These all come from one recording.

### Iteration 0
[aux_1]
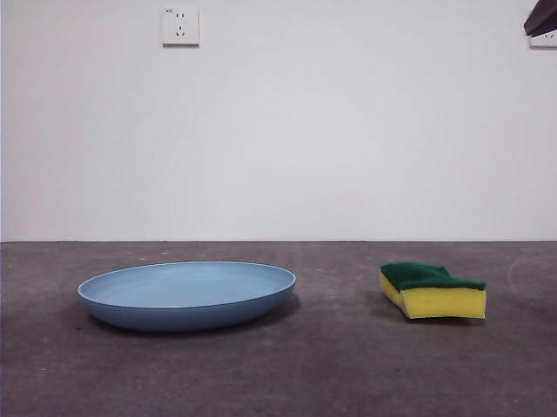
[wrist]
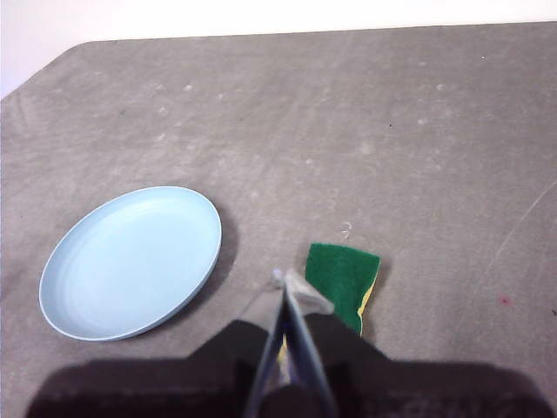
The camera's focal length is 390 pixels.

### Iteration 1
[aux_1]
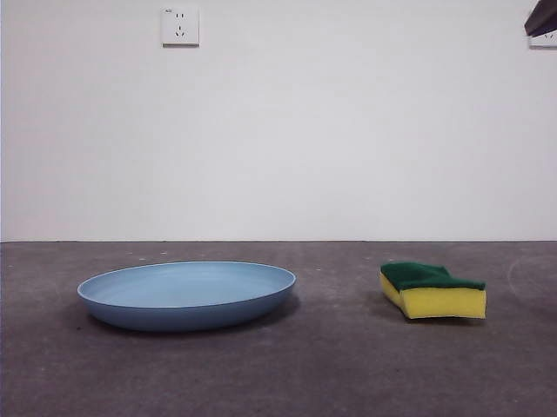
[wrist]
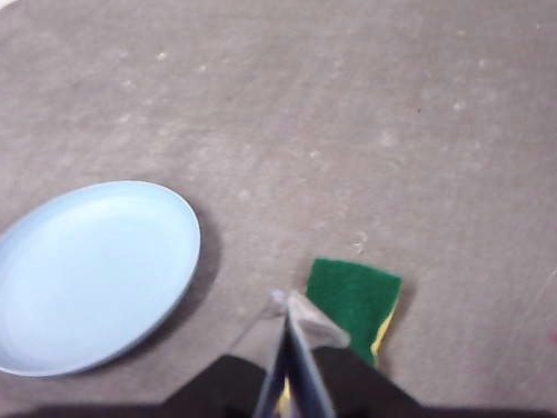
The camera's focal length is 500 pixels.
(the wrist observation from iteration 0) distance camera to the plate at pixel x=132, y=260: 0.447 meters

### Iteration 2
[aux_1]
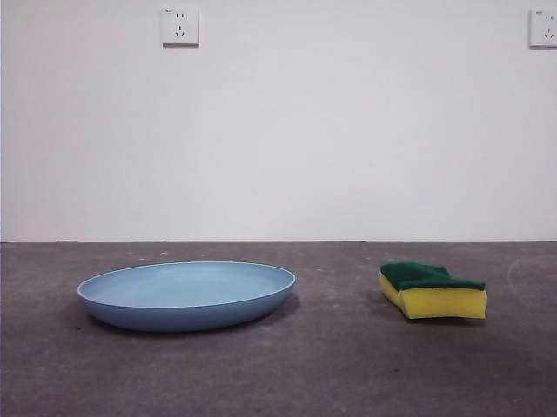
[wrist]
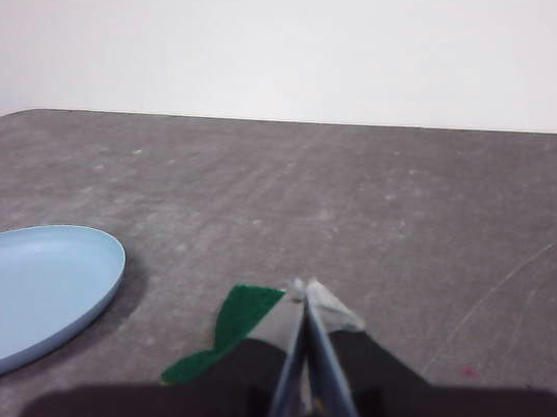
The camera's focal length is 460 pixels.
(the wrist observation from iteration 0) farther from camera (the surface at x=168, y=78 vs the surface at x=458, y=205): the surface at x=168, y=78
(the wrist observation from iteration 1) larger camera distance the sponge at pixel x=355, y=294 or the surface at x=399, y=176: the surface at x=399, y=176
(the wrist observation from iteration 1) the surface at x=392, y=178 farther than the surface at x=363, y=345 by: 0.137 meters
